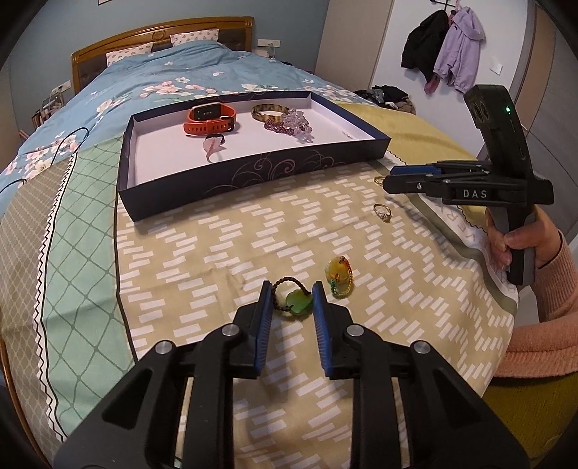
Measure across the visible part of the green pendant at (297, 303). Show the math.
Actual span ≈ 1.4 cm
Endpoints: (292, 314), (303, 292)
Apparent span = √((303 - 292)² + (314 - 292)²) = 25 px
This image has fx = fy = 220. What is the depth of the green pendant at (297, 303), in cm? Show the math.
Distance from the camera = focal length · actual span / apparent span = 220 · 1.4 / 25 = 12.3 cm
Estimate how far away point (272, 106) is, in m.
0.316
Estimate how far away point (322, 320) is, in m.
0.088
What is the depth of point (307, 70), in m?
2.190
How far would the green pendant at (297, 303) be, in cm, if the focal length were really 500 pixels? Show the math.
Distance from the camera = focal length · actual span / apparent span = 500 · 1.4 / 25 = 28.0 cm
